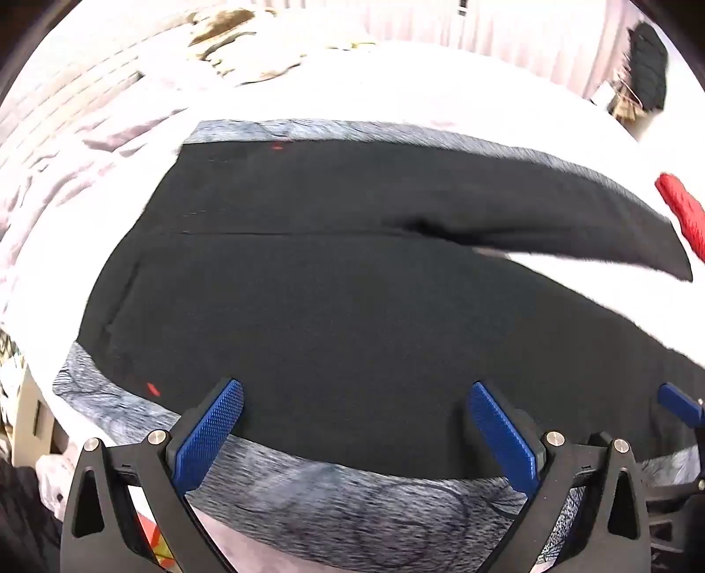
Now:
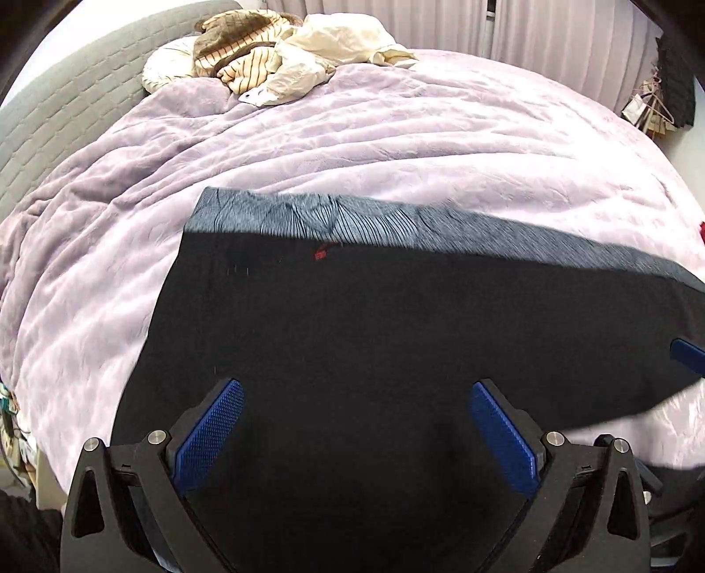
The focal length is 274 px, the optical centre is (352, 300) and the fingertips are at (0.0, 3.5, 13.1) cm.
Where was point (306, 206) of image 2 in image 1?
[273, 123]
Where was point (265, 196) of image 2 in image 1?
[243, 121]
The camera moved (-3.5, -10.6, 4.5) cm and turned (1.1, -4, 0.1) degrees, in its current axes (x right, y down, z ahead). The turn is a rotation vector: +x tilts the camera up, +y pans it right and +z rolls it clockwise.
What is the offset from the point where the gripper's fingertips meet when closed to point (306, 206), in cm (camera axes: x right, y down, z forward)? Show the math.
In image 1: (273, 123)
Lens distortion: too large to triangulate
Depth ~ 21.4 cm
Right of the camera ~ -3.8 cm
Down from the camera ~ -7.8 cm
From the fingertips = (right, down, depth) - fingertips = (-3.8, -7.8, 21.4) - (0.0, 3.5, 13.1) = (-3.8, -11.3, 8.3) cm
Between the fingers? no
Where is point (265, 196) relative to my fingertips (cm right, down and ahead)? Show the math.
In image 1: (243, 121)
Lens distortion: too large to triangulate
Depth ~ 22.6 cm
Right of the camera ~ -8.0 cm
Down from the camera ~ -9.4 cm
From the fingertips = (right, down, depth) - fingertips = (-8.0, -9.4, 22.6) - (0.0, 3.5, 13.1) = (-8.0, -12.9, 9.5) cm
Between the fingers? no
